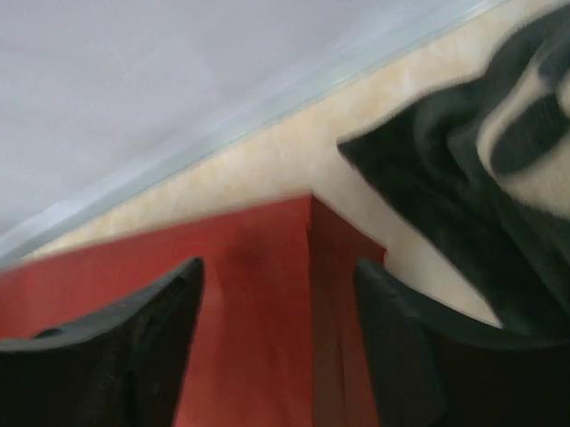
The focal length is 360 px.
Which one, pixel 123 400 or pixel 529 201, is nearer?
pixel 123 400

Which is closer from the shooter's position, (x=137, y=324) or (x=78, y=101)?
(x=137, y=324)

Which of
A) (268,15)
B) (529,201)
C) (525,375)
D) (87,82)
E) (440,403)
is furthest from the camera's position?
(87,82)

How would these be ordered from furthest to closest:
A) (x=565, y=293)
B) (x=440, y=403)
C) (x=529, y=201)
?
(x=565, y=293), (x=529, y=201), (x=440, y=403)

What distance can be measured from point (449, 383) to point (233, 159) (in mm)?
288

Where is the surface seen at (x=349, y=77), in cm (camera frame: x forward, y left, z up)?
(28.2, -5.1, 10.7)

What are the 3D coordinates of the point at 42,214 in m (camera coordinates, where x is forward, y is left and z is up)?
(0.487, 0.330, -0.002)

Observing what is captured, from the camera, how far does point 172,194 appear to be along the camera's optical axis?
366 mm

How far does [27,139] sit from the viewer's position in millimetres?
340

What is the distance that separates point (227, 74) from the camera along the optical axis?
1.005 feet

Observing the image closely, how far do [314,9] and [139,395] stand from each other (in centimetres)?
26.8

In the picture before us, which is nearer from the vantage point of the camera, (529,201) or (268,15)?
(529,201)

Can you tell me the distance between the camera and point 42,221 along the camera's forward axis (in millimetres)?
490

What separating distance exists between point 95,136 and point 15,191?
0.16 m

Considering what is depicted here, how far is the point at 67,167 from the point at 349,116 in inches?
12.35

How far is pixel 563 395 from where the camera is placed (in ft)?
0.14

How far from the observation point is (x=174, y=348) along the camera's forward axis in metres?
0.11

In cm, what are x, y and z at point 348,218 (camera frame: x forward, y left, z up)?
(26.4, -4.7, -0.4)

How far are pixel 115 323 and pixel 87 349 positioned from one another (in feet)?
0.06

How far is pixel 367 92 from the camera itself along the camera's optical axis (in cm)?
27.2

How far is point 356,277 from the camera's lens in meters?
0.14

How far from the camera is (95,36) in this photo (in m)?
0.25

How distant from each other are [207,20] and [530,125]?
219mm
